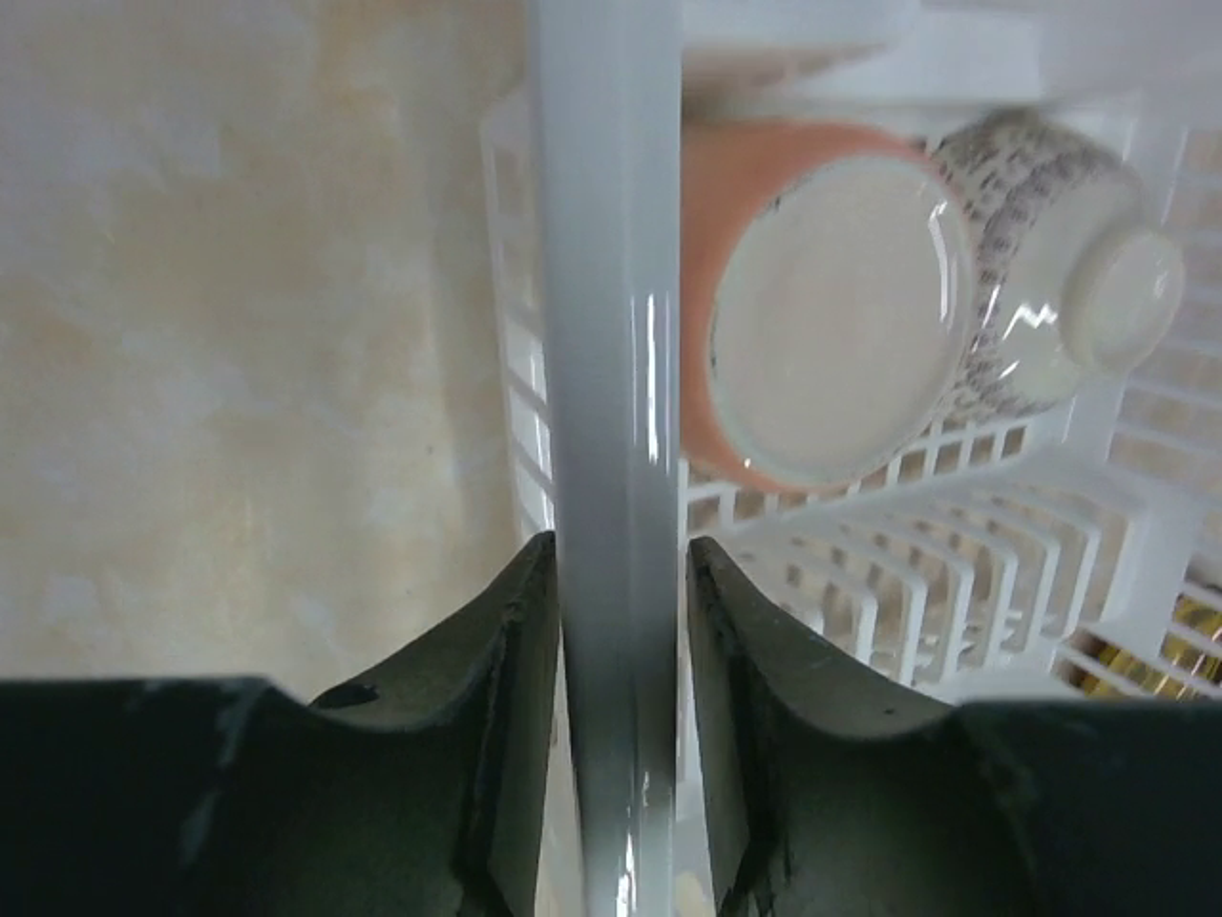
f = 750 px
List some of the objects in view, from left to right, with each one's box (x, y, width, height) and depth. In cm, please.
1. orange ceramic mug: [680, 122, 294, 369]; 15.3 cm
2. white patterned bowl: [934, 111, 250, 311]; 23.6 cm

